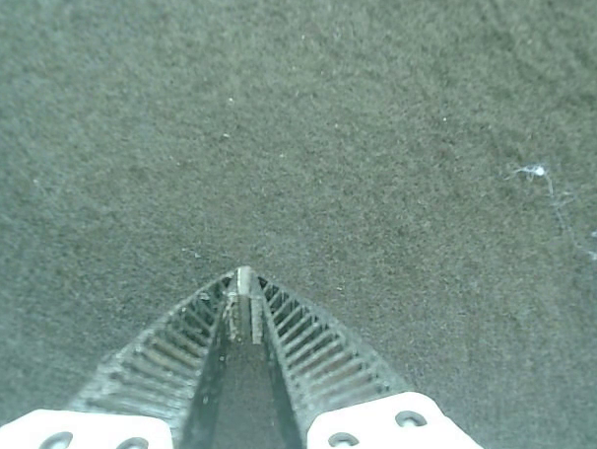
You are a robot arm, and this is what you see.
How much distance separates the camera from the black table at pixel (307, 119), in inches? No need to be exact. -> 6 in
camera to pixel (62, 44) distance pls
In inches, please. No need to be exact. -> 6 in
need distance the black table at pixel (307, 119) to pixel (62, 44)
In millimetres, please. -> 93 mm
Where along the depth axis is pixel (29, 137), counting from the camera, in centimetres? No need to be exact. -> 16 cm
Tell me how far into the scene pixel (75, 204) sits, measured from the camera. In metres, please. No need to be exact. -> 0.16 m
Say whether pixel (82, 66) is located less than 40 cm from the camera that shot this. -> Yep
